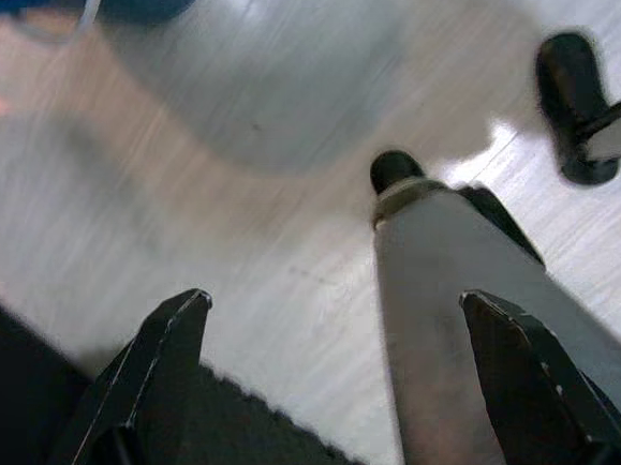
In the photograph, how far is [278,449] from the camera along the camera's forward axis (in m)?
0.725

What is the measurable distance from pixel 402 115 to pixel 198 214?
314 mm

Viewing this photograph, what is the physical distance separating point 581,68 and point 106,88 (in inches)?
23.65

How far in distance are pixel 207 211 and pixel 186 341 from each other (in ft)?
1.791

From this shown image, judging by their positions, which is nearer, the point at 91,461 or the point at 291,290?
the point at 91,461

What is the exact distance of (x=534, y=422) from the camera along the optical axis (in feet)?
0.272

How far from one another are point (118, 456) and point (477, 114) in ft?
1.820

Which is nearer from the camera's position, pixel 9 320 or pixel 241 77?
pixel 241 77

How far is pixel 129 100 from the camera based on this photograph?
0.594 m

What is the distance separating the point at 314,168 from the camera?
587 millimetres

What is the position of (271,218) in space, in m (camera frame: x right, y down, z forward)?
(-0.054, -0.021, 0.617)

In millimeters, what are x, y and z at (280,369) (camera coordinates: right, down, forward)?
(-47, 215, 687)

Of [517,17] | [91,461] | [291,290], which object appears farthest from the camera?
[291,290]

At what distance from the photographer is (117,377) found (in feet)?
0.243

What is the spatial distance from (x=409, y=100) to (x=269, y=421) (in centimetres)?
57.0

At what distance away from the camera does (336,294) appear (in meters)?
0.642

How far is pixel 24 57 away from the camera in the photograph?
598 millimetres

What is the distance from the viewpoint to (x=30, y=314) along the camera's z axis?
2.405ft

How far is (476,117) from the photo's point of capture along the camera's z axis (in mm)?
537

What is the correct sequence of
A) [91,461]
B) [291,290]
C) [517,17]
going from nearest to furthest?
[91,461] < [517,17] < [291,290]

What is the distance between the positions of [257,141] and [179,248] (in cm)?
20.2

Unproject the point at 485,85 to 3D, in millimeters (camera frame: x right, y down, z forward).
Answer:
(211, -178, 525)
